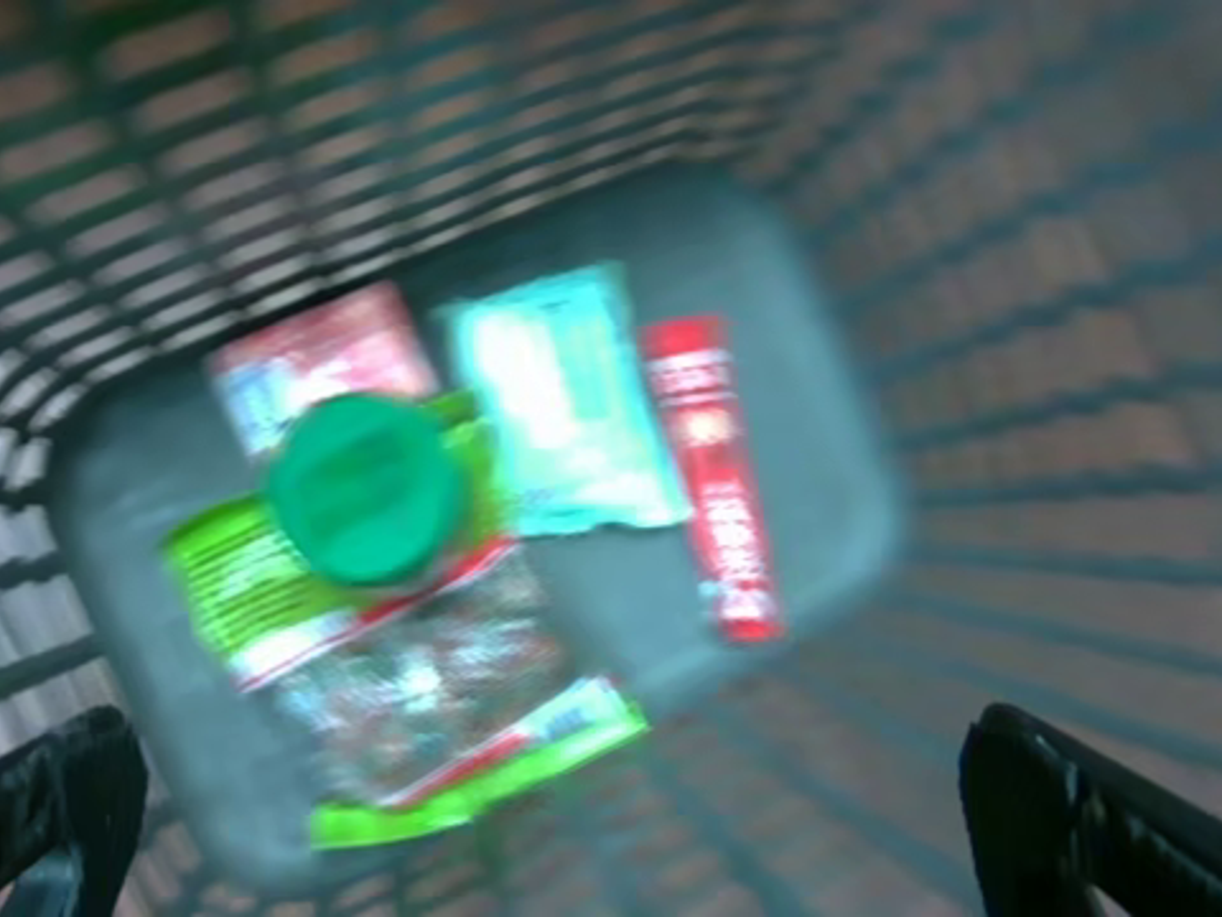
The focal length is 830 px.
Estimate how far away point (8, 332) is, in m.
0.27
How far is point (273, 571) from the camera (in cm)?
34.1
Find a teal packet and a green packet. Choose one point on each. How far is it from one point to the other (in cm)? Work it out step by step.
Teal packet: at (540, 342), depth ≈ 35.9 cm
Green packet: at (586, 722), depth ≈ 36.4 cm
Difference in the image plane ≈ 16.8 cm
Depth difference = 36.4 − 35.9 = 0.5 cm
Distance = √(difference in the image plane² + depth difference²) = √(16.8² + 0.5²) = 16.8 cm
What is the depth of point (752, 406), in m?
0.40
